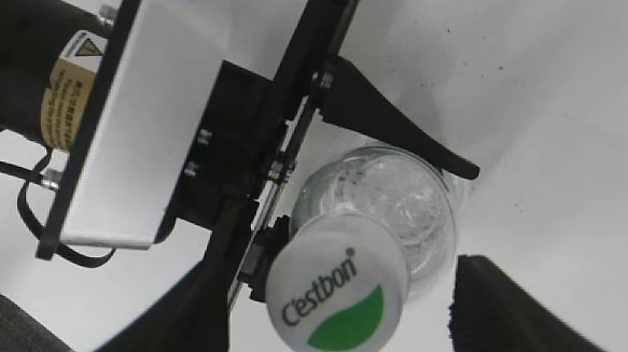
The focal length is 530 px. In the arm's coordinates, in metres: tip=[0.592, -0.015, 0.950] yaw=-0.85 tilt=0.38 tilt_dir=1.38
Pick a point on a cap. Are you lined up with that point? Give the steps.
Cap: at (337, 299)
Where the gripper would land: (342, 297)
Gap right in the image ≈ 0.002 m
Gap up in the image ≈ 0.005 m
Image right, in the arm's axes = (cos(yaw), sin(yaw)) = (cos(-0.85), sin(-0.85)) = (0.660, -0.751)
Image up, in the arm's axes = (-sin(yaw), cos(yaw)) = (0.751, 0.660)
Move = gap right * image right + gap up * image up = 0.002 * (0.660, -0.751) + 0.005 * (0.751, 0.660) = (0.005, 0.002) m
Target = tip + move = (0.592, -0.015) + (0.005, 0.002) = (0.597, -0.013) m
Distance to move = sqrt(0.005^2 + 0.002^2) = 0.005 m
Lined up (within 0.02 m)? 0.005 < 0.02, so yes
